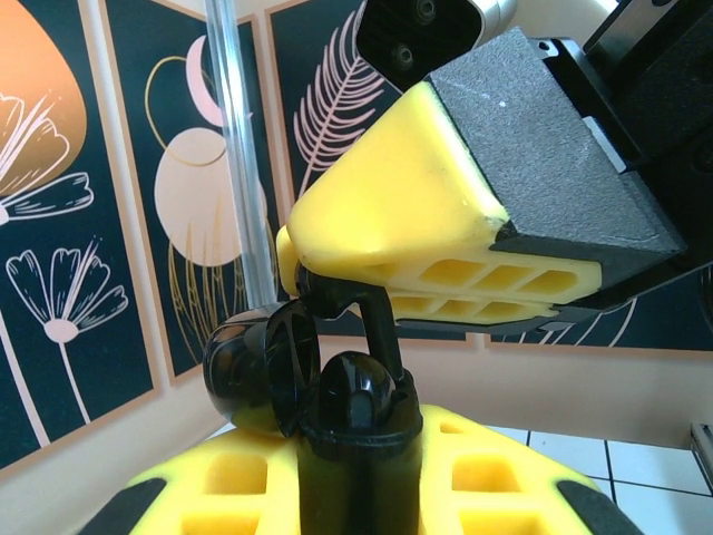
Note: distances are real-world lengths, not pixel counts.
### Report the point-to-point distance between point 393,509 and point 285,194. Answer in a sentence.
It comes to 33 inches.

### Say which is more distant from the camera: point 38,113 or point 433,254. Answer in a sentence.
Point 38,113 is the farther one.

### Point 393,509 vs point 163,341, which is nearer the lens? Tell me briefly.
Point 393,509, by the look of it.

